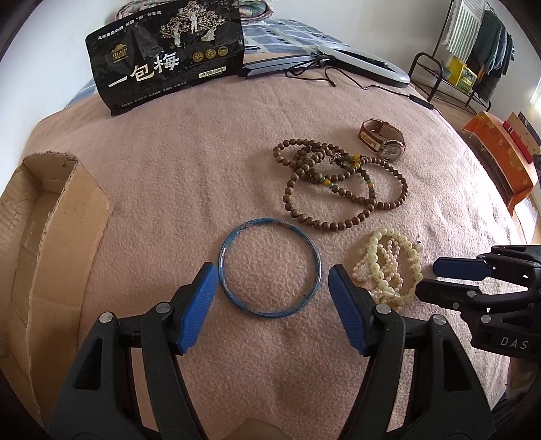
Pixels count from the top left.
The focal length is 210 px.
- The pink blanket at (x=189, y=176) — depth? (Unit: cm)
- 17.2 cm.
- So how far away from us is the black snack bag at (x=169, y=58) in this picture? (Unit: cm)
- 21.4 cm.
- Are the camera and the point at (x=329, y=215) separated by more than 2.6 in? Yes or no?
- Yes.
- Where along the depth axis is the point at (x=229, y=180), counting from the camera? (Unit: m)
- 0.172 m.
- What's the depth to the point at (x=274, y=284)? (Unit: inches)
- 5.2 in.
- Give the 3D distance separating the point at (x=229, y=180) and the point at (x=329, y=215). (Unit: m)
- 0.087 m.
